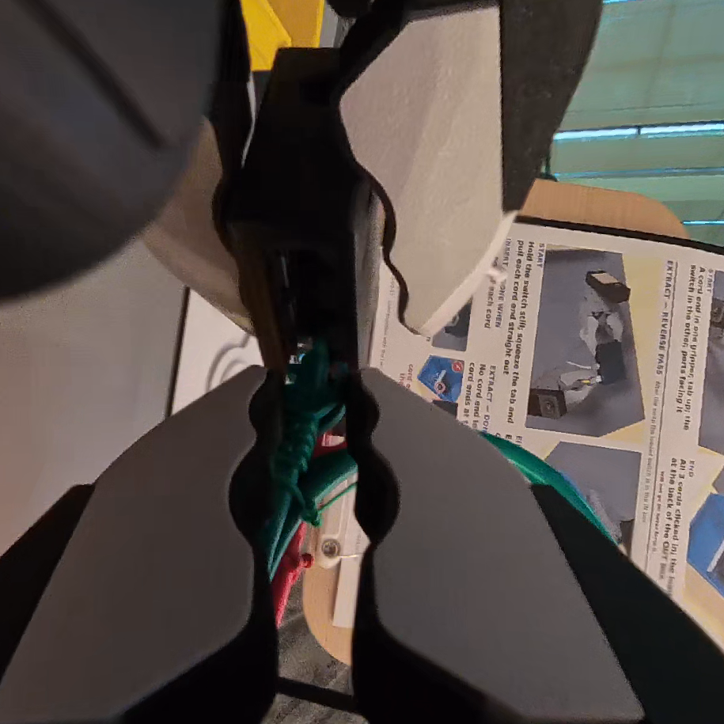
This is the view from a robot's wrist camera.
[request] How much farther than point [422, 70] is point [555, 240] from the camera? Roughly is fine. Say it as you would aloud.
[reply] Thirty-five centimetres
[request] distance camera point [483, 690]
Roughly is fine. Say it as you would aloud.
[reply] Six centimetres
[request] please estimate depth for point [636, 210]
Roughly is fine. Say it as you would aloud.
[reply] Forty-six centimetres
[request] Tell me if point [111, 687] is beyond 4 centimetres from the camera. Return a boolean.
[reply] True
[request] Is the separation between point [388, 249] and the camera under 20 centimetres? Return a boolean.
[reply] True
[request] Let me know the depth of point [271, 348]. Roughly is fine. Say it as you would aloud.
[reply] Fourteen centimetres
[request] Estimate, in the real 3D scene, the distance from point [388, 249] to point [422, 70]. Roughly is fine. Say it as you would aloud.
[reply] Four centimetres
